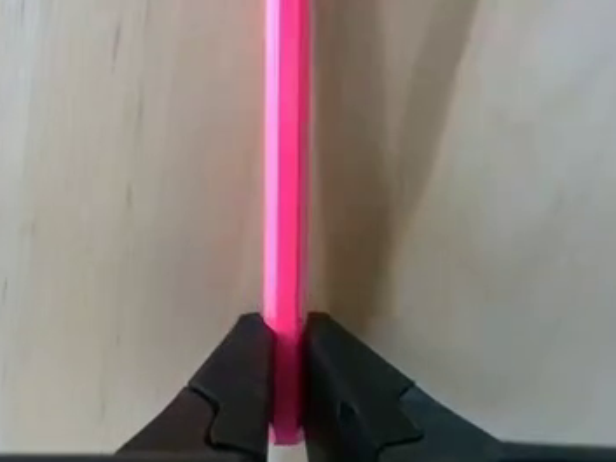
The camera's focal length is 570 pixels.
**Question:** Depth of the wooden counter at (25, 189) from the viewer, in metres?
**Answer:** 0.106 metres

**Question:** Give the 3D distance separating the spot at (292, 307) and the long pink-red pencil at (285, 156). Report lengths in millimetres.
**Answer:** 27 millimetres

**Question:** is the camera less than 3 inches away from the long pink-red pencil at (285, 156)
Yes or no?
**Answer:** no

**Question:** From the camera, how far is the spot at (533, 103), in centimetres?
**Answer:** 11.3 centimetres

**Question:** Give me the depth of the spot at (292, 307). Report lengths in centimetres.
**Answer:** 10.1 centimetres

